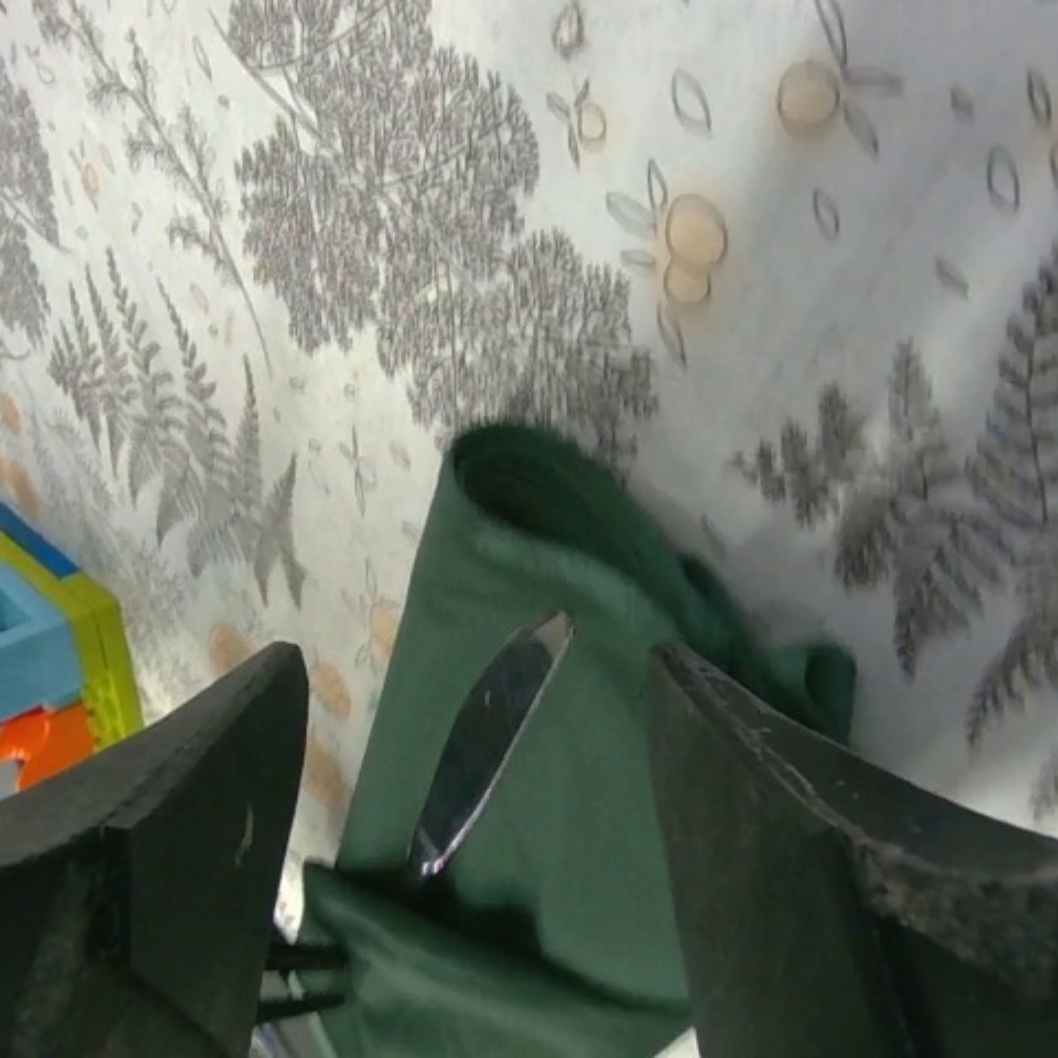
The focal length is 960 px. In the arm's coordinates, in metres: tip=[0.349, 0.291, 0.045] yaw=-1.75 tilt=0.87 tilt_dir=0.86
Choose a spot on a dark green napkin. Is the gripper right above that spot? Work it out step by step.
Dark green napkin: at (525, 964)
Spot straight below the gripper: (595, 589)
Offset right in the image ~ -0.012 m
Offset up in the image ~ -0.104 m
Image right, in the arm's axes = (cos(yaw), sin(yaw)) = (cos(-1.75), sin(-1.75)) = (-0.178, -0.984)
Image up, in the arm's axes = (-sin(yaw), cos(yaw)) = (0.984, -0.178)
Move = offset right * image right + offset up * image up = -0.012 * (-0.178, -0.984) + (-0.104) * (0.984, -0.178) = (-0.100, 0.030) m
New position = tip + move = (0.349, 0.291) + (-0.100, 0.030) = (0.249, 0.321) m
Distance to move = sqrt((-0.100)**2 + 0.030**2) = 0.104 m
Lined up (within 0.02 m)? 0.104 >= 0.02, so no
